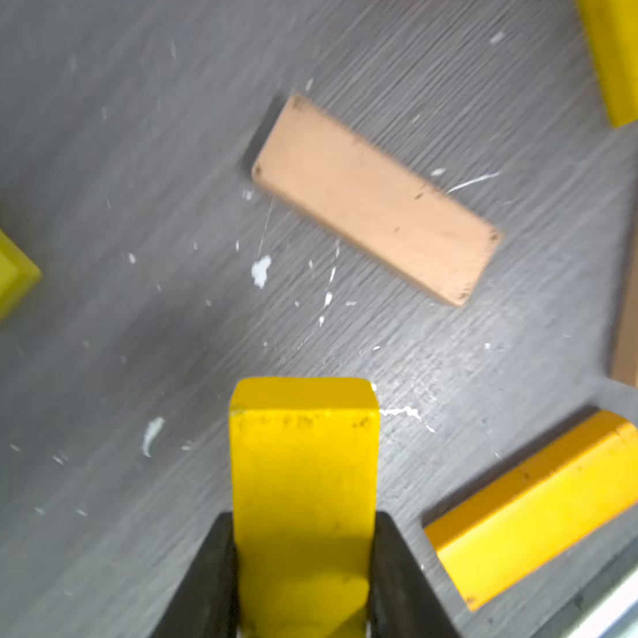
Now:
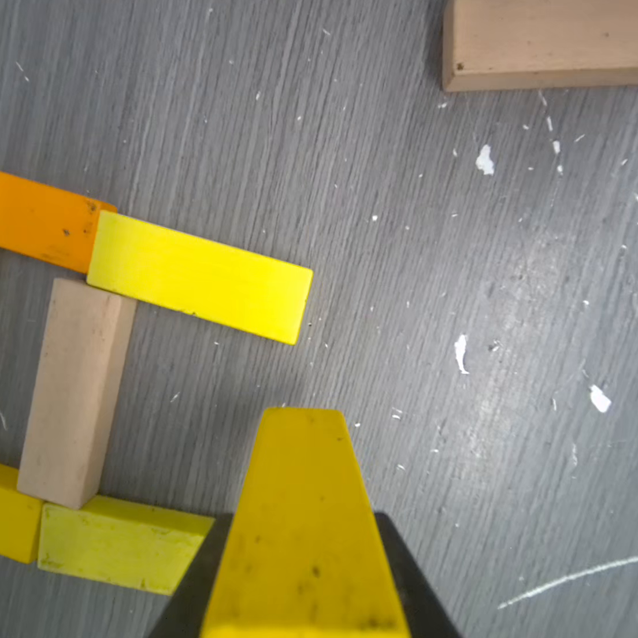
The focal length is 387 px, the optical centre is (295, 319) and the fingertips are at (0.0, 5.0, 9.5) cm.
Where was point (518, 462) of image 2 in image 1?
[156, 562]
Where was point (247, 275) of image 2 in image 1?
out of view
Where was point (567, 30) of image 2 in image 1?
[368, 203]
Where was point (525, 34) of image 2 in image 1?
[329, 181]
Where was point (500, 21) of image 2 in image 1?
[313, 153]
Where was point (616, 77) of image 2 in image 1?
[400, 271]
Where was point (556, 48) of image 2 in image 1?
[350, 212]
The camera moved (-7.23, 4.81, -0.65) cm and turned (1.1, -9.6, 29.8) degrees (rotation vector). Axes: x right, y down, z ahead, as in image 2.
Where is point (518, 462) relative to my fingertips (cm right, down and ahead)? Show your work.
Match in image 1: (156, 562)
Lens distortion: small
With the camera's turn undone = (156, 562) rotated by (-1.1, 9.6, -29.8) degrees = (359, 589)
Shift in x = 359 - 518 = -159 px
Pixels from centre = 359 - 295 = 64 px
Depth = (focal length × move right - pixels from centre × move ahead) / shift = (387 × (-7.23) - 64 × (-0.65)) / (-159) = (-2798.01 - (-41.6)) / (-159) = -2756.41 / (-159) = 17.3 cm
Right of the camera ≈ 9.9 cm
Down from the camera ≈ 6.1 cm
From the fingertips = (right, down, depth) - fingertips = (9.9, 6.1, 17.3) - (0.0, 5.0, 9.5) = (9.9, 1.1, 7.8) cm
Is that point where the fingertips would close? no
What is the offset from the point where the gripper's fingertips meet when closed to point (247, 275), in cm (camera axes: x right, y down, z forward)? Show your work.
Match in image 1: out of view, so can't triangulate
Depth ≈ 15.2 cm
Right of the camera = (x - centre x) × depth / focal length = (247 - 295) × 15.2 / 387 = -1.9 cm
Down from the camera = (y - centre y) × depth / focal length = (275 - 319) × 15.2 / 387 = -1.7 cm
From the fingertips = (right, down, depth) - fingertips = (-1.9, -1.7, 15.2) - (0.0, 5.0, 9.5) = (-1.9, -6.7, 5.7) cm
Is that point where the fingertips would close? no
